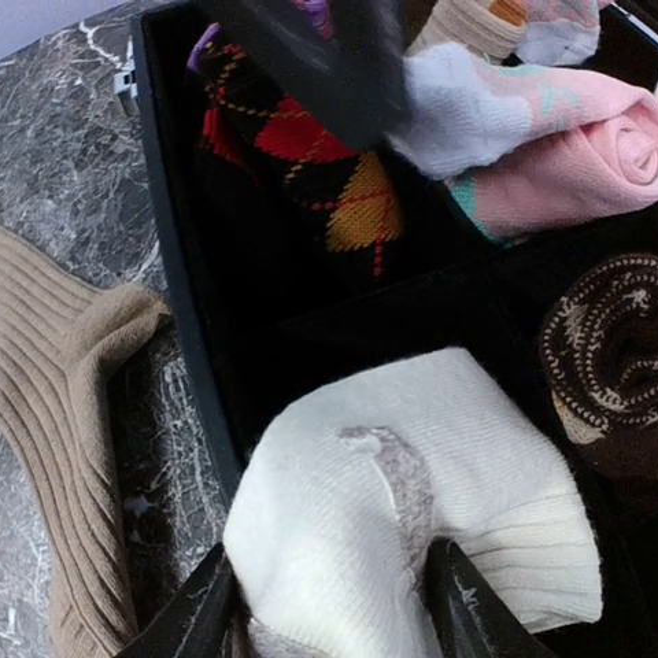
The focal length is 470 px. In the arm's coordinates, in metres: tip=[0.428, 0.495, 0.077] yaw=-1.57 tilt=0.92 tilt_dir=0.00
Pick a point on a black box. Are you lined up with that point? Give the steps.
Black box: at (188, 343)
Where the gripper would land if it went straight down: (334, 568)
Gap right in the image ≈ -0.032 m
Gap up in the image ≈ 0.047 m
Image right, in the arm's axes = (cos(yaw), sin(yaw)) = (cos(-1.57), sin(-1.57)) = (0.001, -1.000)
Image up, in the arm's axes = (-sin(yaw), cos(yaw)) = (1.000, 0.001)
Move = gap right × image right + gap up × image up = -0.032 × (0.001, -1.000) + 0.047 × (1.000, 0.001) = (0.047, 0.032) m
Target = tip + move = (0.428, 0.495) + (0.047, 0.032) = (0.475, 0.527) m
Length of the move = √(0.047² + 0.032²) = 0.057 m
Lined up (within 0.02 m)? 0.057 ≥ 0.02, so no
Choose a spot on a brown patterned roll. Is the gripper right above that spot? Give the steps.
Brown patterned roll: at (620, 343)
Where the gripper would land if it went straight down: (334, 568)
Gap right in the image ≈ 0.060 m
Gap up in the image ≈ 0.040 m
Image right, in the arm's axes = (cos(yaw), sin(yaw)) = (cos(-1.57), sin(-1.57)) = (0.001, -1.000)
Image up, in the arm's axes = (-sin(yaw), cos(yaw)) = (1.000, 0.001)
Move = gap right × image right + gap up × image up = 0.060 × (0.001, -1.000) + 0.040 × (1.000, 0.001) = (0.040, -0.060) m
Target = tip + move = (0.428, 0.495) + (0.040, -0.060) = (0.468, 0.435) m
Length of the move = √(0.040² + (-0.060)²) = 0.072 m
Lined up (within 0.02 m)? 0.072 ≥ 0.02, so no
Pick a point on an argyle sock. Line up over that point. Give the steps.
Argyle sock: at (305, 158)
Where the gripper would land if it went straight down: (334, 568)
Gap right in the image ≈ -0.009 m
Gap up in the image ≈ 0.110 m
Image right, in the arm's axes = (cos(yaw), sin(yaw)) = (cos(-1.57), sin(-1.57)) = (0.001, -1.000)
Image up, in the arm's axes = (-sin(yaw), cos(yaw)) = (1.000, 0.001)
Move = gap right × image right + gap up × image up = -0.009 × (0.001, -1.000) + 0.110 × (1.000, 0.001) = (0.110, 0.009) m
Target = tip + move = (0.428, 0.495) + (0.110, 0.009) = (0.538, 0.504) m
Length of the move = √(0.110² + 0.009²) = 0.110 m
Lined up before the move (within 0.02 m)? 0.110 ≥ 0.02, so no
